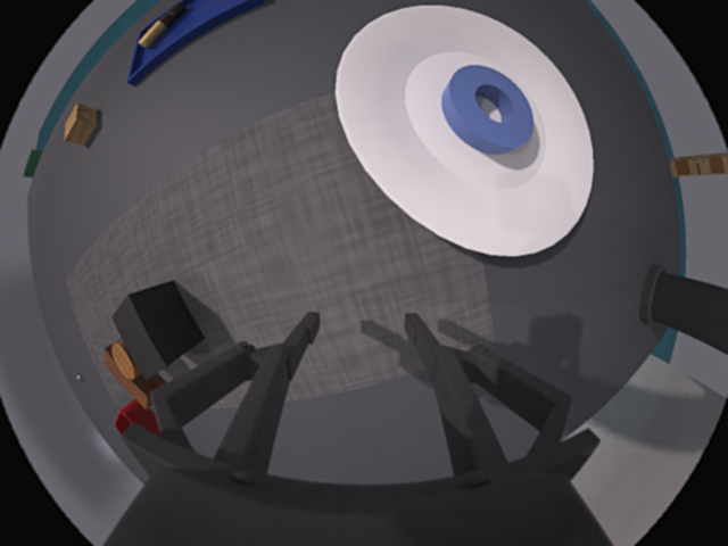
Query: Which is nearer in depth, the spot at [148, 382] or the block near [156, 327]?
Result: It looks like the block near [156, 327] is nearer.
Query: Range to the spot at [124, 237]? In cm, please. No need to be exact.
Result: Depth: 15cm.
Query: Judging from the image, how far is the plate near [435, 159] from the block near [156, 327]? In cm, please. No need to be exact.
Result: My estimate is 23cm.
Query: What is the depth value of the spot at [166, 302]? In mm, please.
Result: The depth is 141mm.
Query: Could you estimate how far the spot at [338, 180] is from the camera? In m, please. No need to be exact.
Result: It's 0.15m away.
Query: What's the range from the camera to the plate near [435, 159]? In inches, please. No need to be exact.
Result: The camera is 6in from the plate near [435, 159].
